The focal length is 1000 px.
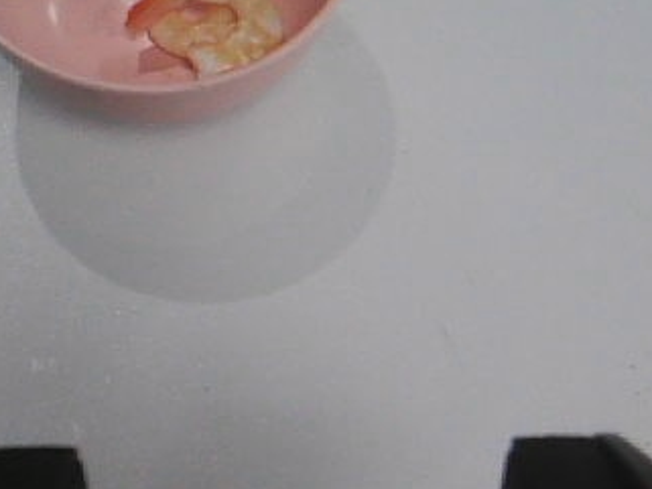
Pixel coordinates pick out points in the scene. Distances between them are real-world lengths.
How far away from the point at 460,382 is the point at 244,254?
0.084 m

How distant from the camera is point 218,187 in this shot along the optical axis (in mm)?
350

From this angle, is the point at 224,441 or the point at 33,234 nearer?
the point at 224,441

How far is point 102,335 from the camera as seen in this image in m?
0.325

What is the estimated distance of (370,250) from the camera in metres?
0.345

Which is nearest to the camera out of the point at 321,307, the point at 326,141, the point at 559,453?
the point at 559,453

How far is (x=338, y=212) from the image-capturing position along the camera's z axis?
0.350 meters

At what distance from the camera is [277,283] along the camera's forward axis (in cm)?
33.8

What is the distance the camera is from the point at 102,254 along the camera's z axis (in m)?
0.336

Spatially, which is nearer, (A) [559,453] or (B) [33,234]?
(A) [559,453]

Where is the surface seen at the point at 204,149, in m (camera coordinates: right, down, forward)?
(-0.044, -0.034, 0.355)

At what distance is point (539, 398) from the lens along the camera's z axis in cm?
33.0

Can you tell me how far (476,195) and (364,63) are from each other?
0.066m

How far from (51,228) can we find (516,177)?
16.4cm

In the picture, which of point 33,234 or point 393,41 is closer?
point 33,234

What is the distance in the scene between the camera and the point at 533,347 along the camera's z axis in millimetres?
337

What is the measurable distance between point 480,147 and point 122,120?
129 millimetres

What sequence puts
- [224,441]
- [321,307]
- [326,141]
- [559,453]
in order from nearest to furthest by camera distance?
[559,453] → [224,441] → [321,307] → [326,141]

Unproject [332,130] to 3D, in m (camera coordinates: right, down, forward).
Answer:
(0.002, -0.041, 0.362)

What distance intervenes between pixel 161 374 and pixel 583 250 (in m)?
0.151

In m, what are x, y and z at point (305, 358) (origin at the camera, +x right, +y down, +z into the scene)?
(-0.007, 0.037, 0.328)

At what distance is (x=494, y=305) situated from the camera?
0.341 meters

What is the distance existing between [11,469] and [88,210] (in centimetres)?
25.1
